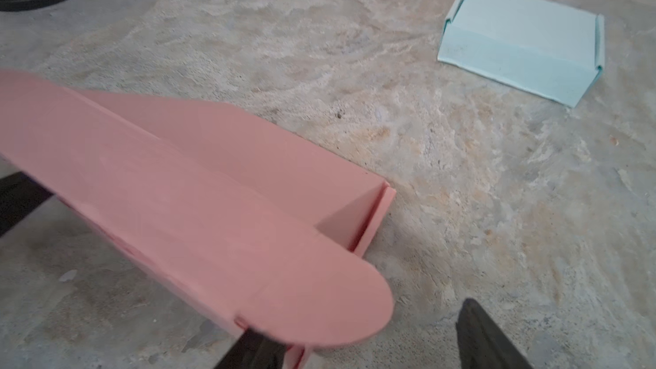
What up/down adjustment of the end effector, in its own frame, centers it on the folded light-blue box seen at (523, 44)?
3.8 cm up.
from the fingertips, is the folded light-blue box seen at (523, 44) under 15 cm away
No.
